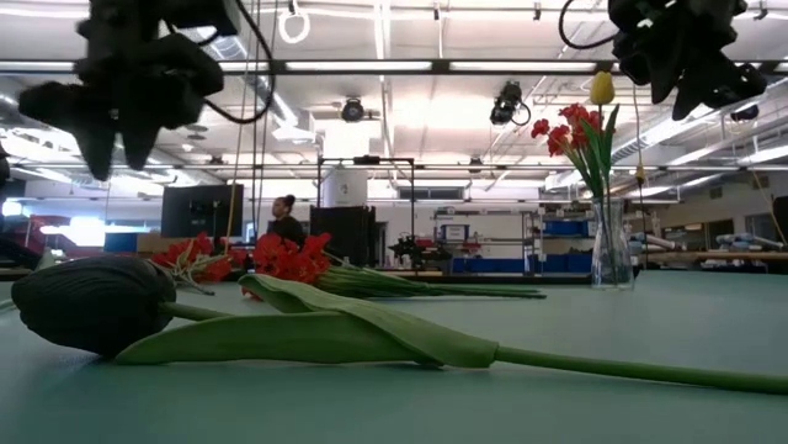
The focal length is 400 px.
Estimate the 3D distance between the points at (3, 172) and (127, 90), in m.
0.197
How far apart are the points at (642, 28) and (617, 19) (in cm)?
6.1
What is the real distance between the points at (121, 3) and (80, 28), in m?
0.044
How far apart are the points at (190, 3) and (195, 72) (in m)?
0.090
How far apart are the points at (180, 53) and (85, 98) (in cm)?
12.3
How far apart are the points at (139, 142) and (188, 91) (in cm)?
10.4
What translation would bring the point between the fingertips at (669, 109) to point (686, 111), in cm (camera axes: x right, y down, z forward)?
1.7, 0.3, -0.1
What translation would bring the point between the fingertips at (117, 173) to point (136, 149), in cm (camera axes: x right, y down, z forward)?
2.2, -1.9, -0.9
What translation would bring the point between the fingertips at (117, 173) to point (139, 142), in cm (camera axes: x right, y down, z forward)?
2.4, -2.6, -0.6
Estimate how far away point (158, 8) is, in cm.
40.5
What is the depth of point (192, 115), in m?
0.436
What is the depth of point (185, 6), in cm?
38.5
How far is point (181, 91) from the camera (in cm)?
37.5
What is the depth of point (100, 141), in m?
0.369
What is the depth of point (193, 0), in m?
0.383
